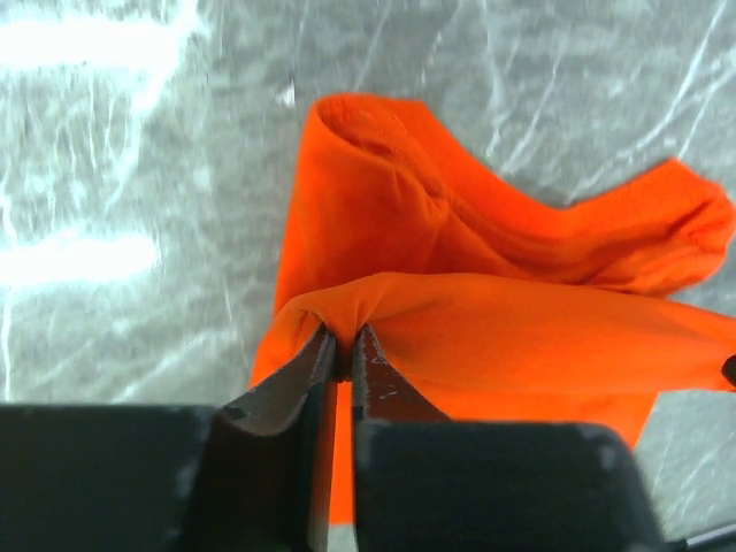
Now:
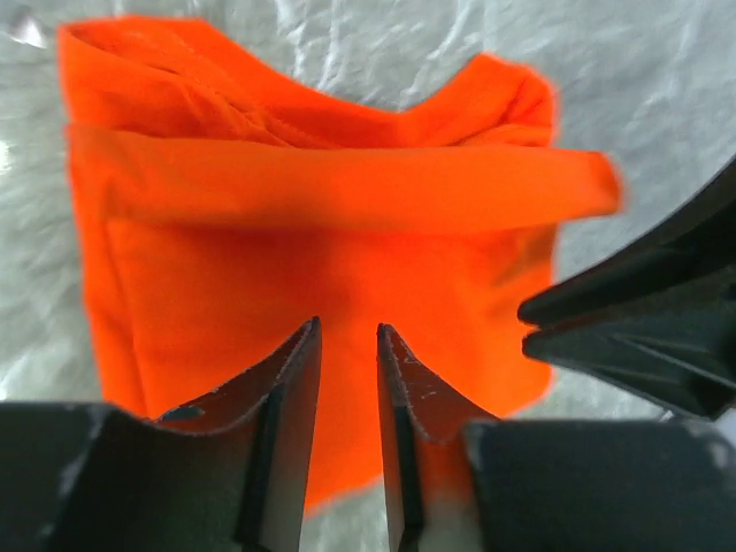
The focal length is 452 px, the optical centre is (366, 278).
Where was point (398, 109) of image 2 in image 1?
[567, 201]
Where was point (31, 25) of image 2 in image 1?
[291, 88]
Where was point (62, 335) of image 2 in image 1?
[234, 324]
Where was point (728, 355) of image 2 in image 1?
out of view
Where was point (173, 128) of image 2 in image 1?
[371, 194]
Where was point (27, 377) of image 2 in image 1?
[203, 348]
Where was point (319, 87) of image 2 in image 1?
[503, 170]
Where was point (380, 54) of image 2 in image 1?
[571, 146]
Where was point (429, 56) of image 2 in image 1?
[619, 154]
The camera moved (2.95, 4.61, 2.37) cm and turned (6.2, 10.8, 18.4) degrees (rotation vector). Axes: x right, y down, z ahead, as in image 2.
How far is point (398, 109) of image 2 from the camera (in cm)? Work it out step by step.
Same point in image 1: (567, 201)
Lens distortion: small
Without the rotation = (567, 201) rotated by (-6.2, -10.8, -18.4) degrees = (447, 211)
Parallax in y = 211 - 109 = 102 px
Pixels from centre = 211 - 278 = -67 px
Depth = (focal length * move down - pixels from centre * move ahead) / parallax = (452 * 4.61 - (-67) * 2.37) / 102 = (2083.72 - (-158.79)) / 102 = 2242.51 / 102 = 22.0 cm
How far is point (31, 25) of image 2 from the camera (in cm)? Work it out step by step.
Same point in image 1: (291, 88)
Lens distortion: small
Without the rotation = (291, 88) rotated by (-6.2, -10.8, -18.4) degrees = (154, 180)
Parallax in y = 180 - 25 = 155 px
Pixels from centre = 180 - 278 = -98 px
Depth = (focal length * move down - pixels from centre * move ahead) / parallax = (452 * 4.61 - (-98) * 2.37) / 155 = (2083.72 - (-232.26)) / 155 = 2315.98 / 155 = 14.9 cm
